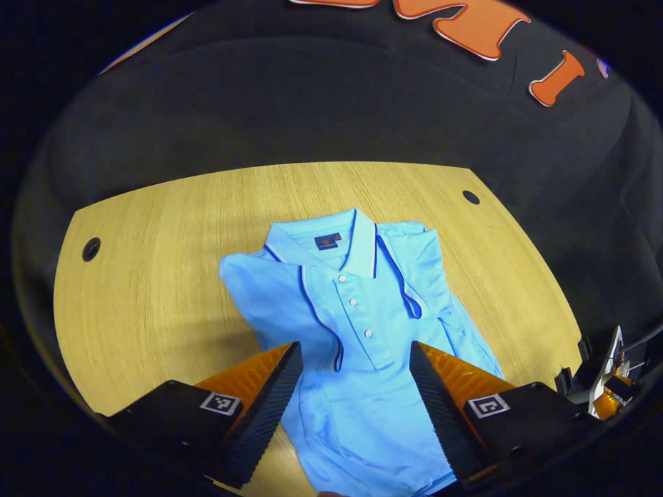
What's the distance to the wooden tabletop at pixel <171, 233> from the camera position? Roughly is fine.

Roughly 12 inches.

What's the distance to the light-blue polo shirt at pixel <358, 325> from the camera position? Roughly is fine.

Roughly 11 inches.

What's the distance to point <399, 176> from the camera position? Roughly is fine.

Roughly 19 inches.

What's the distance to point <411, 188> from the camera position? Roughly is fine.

Roughly 19 inches.

